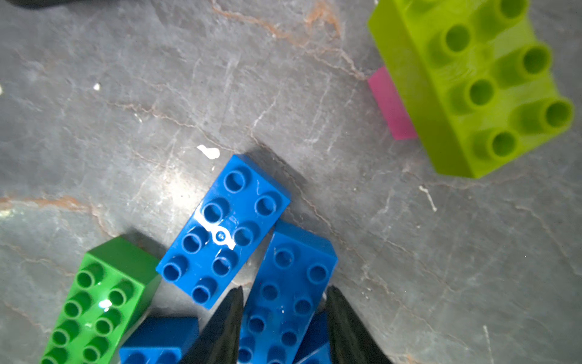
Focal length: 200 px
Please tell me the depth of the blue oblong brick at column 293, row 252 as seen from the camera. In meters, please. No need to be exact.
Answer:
0.09 meters
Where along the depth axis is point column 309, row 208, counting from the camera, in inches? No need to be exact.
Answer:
4 inches
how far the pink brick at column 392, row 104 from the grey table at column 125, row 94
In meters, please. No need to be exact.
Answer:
0.13 meters
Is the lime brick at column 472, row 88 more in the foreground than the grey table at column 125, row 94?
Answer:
Yes
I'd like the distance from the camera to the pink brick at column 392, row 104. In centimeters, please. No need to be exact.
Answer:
9 centimeters
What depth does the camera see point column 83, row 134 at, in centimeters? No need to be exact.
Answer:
11 centimeters
